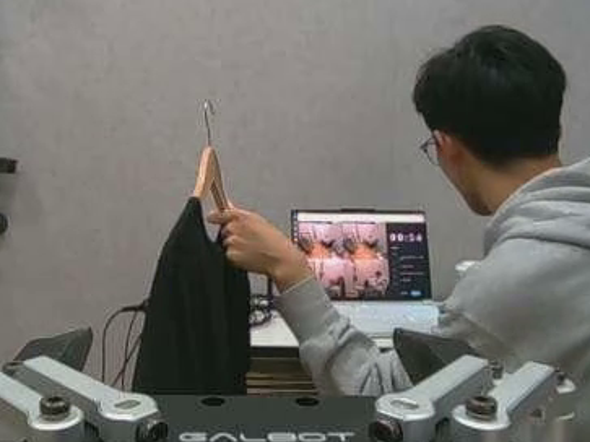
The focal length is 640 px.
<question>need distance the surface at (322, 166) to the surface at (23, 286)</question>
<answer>3.1 ft.</answer>
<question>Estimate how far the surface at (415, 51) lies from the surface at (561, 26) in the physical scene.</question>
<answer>1.4 ft.</answer>
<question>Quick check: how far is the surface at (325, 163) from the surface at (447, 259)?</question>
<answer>1.4 ft.</answer>
